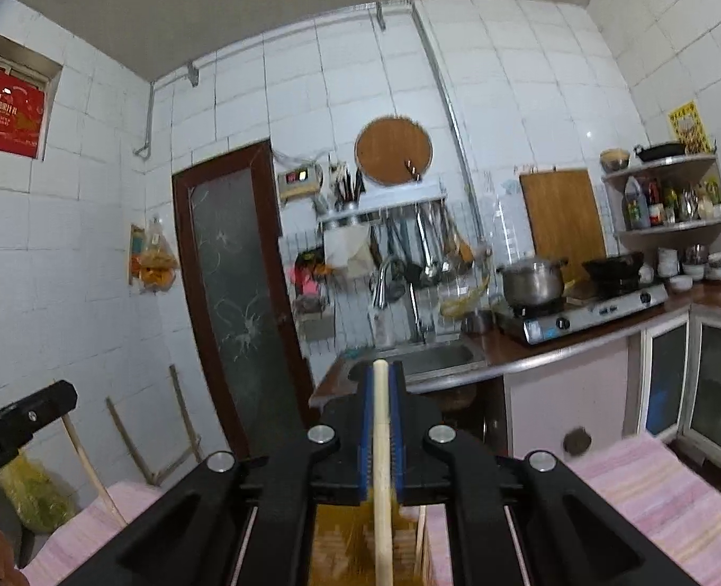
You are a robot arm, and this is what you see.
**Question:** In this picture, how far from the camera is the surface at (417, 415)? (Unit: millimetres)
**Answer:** About 87 millimetres.

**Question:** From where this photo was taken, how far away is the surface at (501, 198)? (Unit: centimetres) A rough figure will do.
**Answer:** About 142 centimetres.

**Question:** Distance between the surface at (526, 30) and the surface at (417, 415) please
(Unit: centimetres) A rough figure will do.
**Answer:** About 226 centimetres.

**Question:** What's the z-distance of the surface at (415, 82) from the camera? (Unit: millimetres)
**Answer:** About 1421 millimetres.

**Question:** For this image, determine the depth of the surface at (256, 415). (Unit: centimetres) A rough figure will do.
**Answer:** About 169 centimetres.

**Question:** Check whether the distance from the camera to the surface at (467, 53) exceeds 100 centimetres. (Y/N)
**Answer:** Y.

